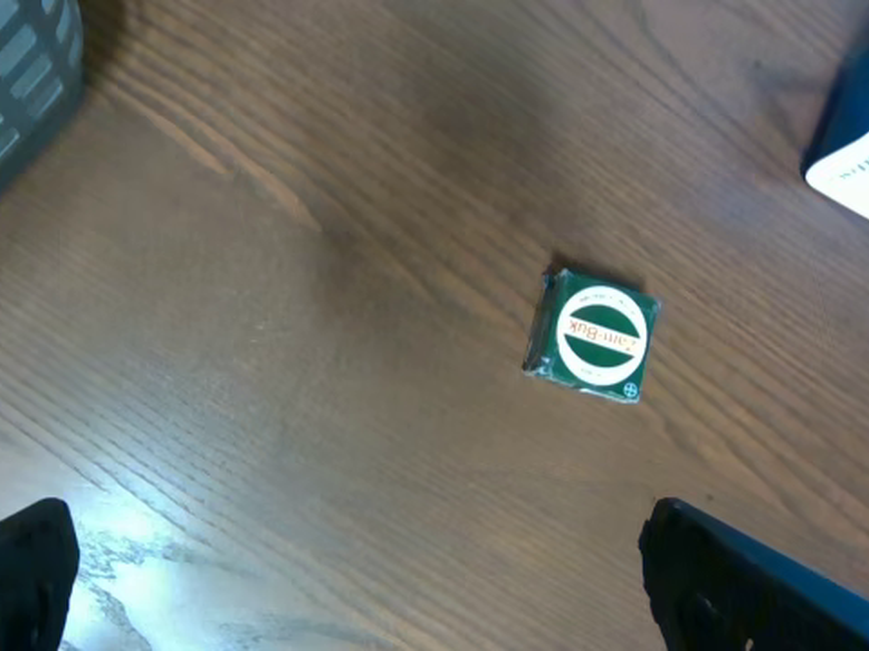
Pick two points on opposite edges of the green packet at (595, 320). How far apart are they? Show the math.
Real span ≈ 6.3 cm
Opposite edges: (579, 389), (605, 282)
Span in the image = √((605 − 579)² + (389 − 282)²) = 110 px
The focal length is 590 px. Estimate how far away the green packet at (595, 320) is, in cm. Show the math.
Depth = focal length × real span / span in the image = 590 × 6.3 / 110 = 33.8 cm
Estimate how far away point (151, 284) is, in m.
0.325
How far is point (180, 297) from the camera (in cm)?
32.6
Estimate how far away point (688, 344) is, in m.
0.368
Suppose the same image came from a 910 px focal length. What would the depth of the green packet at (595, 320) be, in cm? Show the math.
Depth = focal length × real span / span in the image = 910 × 6.3 / 110 = 52.1 cm
